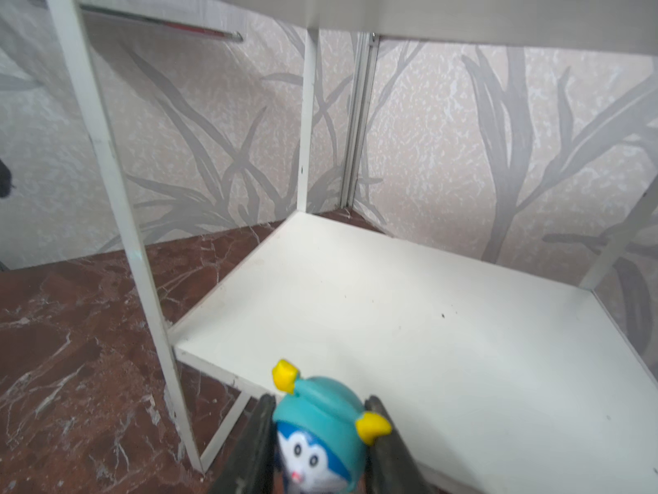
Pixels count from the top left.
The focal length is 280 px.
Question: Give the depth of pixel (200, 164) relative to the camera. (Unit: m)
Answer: 0.565 meters.

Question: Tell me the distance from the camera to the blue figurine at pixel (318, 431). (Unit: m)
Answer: 0.072 meters.

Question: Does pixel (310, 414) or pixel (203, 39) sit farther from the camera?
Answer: Pixel (203, 39).

